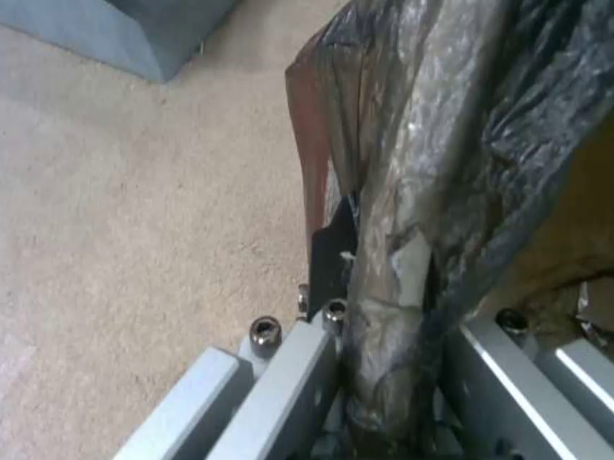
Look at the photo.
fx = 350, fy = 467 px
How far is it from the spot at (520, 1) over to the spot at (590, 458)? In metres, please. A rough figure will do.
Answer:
0.07 metres.
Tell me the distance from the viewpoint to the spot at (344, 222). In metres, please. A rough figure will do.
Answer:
0.13 metres.
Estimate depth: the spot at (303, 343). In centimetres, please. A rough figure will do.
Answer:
9 centimetres.
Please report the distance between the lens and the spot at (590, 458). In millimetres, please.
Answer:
62 millimetres.
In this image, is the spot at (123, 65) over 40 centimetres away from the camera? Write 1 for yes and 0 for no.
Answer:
1
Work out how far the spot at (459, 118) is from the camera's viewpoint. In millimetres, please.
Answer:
77 millimetres.
